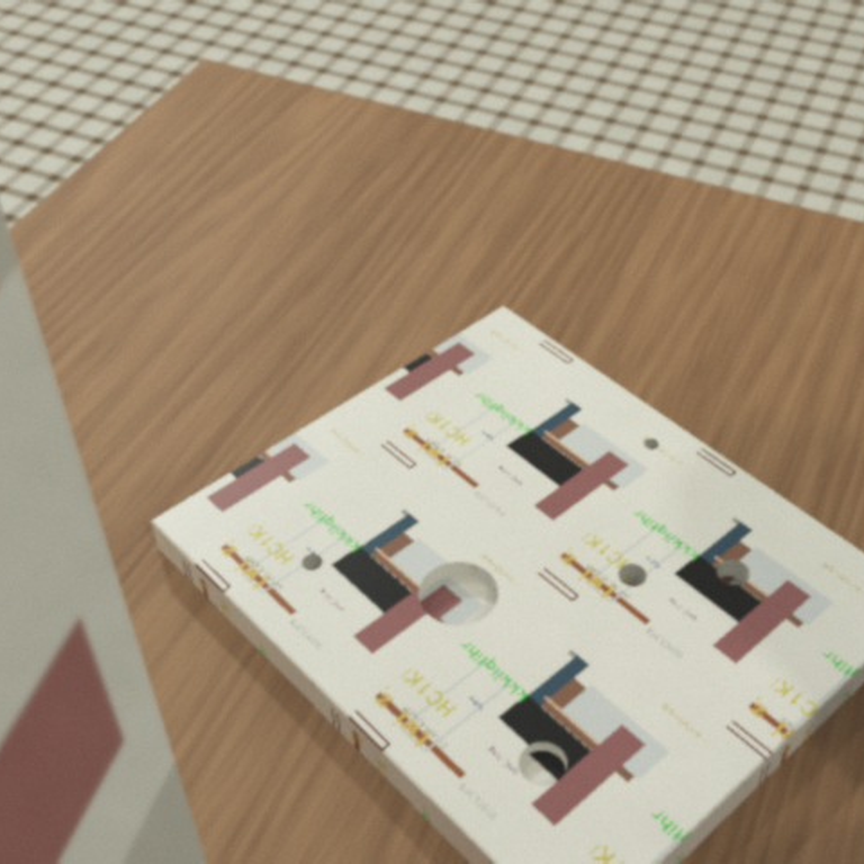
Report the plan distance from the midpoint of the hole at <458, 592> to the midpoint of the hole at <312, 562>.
Approx. 3.7cm.

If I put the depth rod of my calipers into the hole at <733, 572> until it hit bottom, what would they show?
Approx. 0.6cm.

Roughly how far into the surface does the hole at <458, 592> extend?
Approx. 0.5cm.

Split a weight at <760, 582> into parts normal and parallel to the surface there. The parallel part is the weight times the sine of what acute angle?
Approx. 0°.

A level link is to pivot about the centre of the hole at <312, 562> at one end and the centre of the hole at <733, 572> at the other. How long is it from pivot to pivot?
Approx. 10.2cm.

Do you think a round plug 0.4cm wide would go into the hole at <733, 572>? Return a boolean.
True

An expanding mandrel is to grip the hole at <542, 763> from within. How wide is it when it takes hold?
Approx. 1.0cm.

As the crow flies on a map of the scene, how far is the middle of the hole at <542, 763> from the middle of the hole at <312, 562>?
Approx. 7.7cm.

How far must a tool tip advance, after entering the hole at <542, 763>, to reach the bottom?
Approx. 0.3cm.

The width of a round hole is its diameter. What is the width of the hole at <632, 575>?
Approx. 0.7cm.

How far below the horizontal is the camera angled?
Approx. 45°.

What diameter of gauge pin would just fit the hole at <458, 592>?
Approx. 1.9cm.

